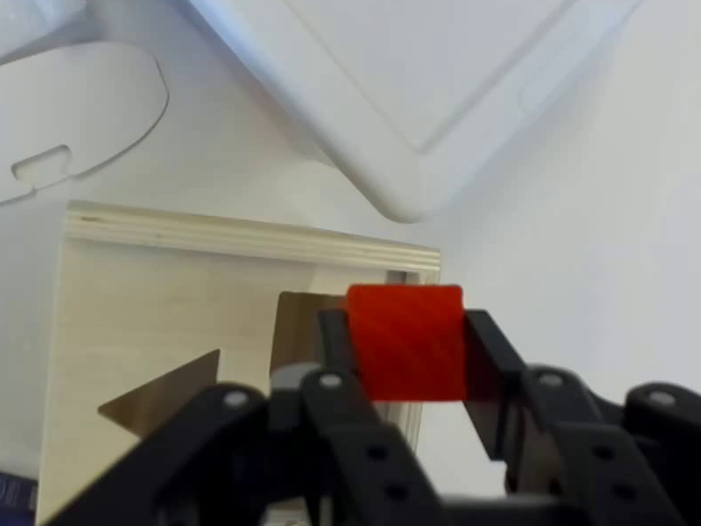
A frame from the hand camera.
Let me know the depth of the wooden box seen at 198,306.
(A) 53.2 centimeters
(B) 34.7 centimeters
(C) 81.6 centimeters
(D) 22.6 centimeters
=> D
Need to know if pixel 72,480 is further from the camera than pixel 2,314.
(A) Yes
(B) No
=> B
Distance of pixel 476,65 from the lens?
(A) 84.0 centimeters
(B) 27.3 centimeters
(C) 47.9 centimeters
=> B
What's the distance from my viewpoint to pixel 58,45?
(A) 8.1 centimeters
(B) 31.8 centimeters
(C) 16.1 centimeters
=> B
